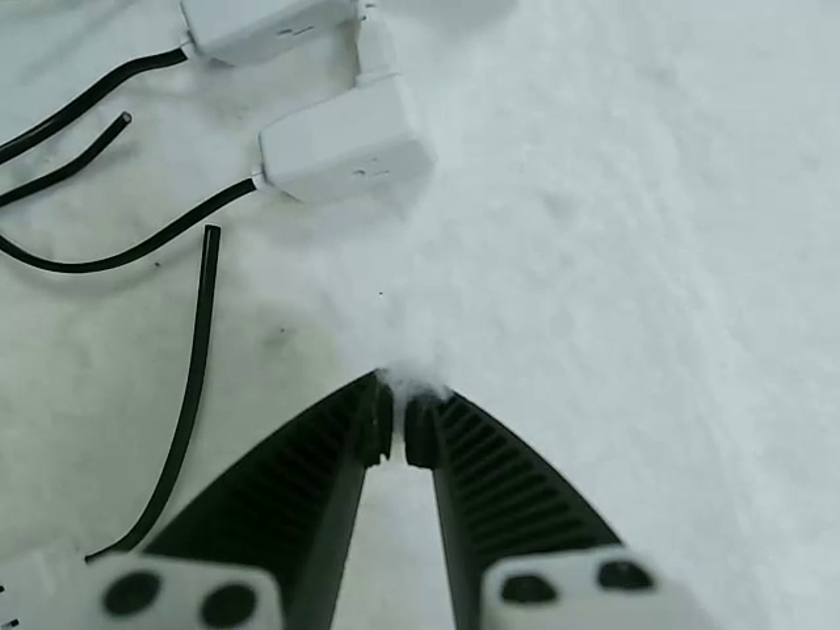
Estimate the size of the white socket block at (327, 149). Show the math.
Physical span: about 4.9 cm
Opposite edges: (264, 169), (421, 120)
Span in pixels = sqrt((421 - 264)^2 + (169 - 120)^2) = 164 px
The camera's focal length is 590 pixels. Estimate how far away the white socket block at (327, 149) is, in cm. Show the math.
Distance = focal length * physical span / span in pixels = 590 * 4.9 / 164 = 17.6 cm
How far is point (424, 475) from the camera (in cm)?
19.3
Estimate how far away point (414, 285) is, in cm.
19.4
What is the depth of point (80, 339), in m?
0.211
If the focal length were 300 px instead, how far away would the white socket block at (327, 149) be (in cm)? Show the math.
Distance = focal length * physical span / span in pixels = 300 * 4.9 / 164 = 9.0 cm
